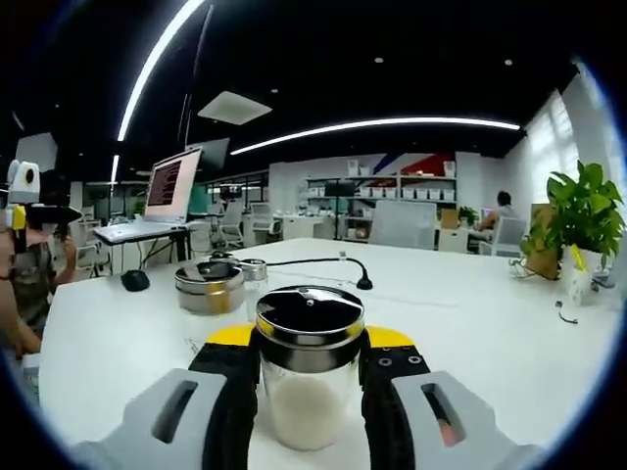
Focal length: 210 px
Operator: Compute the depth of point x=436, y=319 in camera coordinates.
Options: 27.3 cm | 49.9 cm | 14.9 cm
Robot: 27.3 cm
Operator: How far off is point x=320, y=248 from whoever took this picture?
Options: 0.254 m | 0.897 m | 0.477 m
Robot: 0.897 m
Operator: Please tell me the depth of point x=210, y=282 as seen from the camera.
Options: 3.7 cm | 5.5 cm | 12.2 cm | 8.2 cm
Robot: 12.2 cm
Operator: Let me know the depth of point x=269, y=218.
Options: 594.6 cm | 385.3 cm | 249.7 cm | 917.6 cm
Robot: 385.3 cm
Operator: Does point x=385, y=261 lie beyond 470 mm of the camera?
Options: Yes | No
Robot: Yes
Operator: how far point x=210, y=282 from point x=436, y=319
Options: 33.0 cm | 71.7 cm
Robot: 33.0 cm
